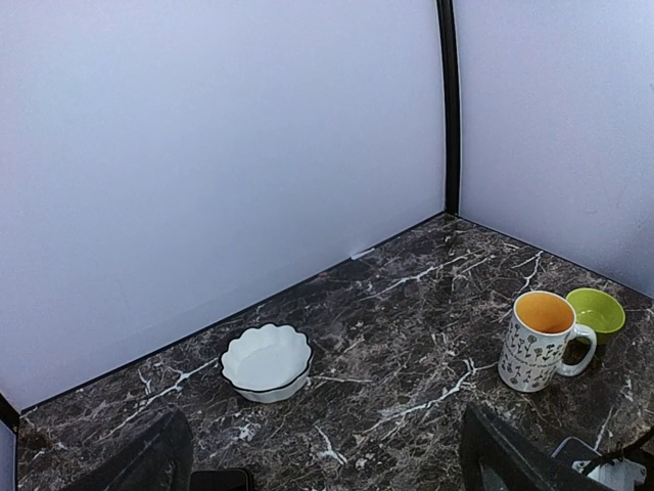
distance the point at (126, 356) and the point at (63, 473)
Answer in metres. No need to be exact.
Around 0.26 m.
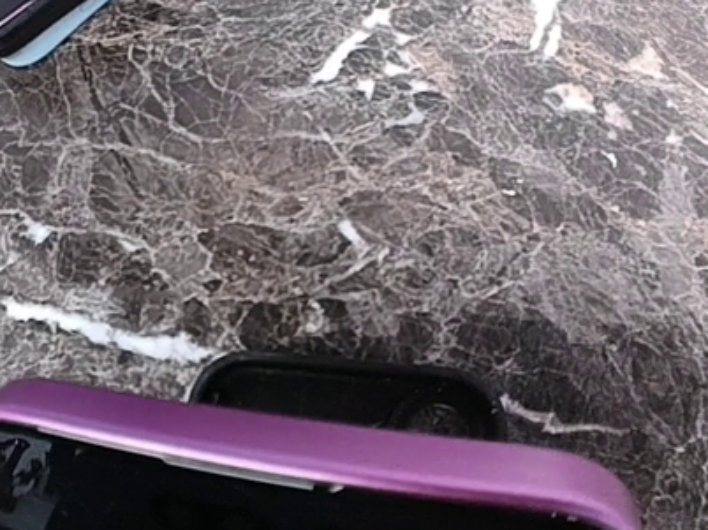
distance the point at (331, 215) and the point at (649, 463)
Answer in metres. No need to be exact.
Around 0.11 m.
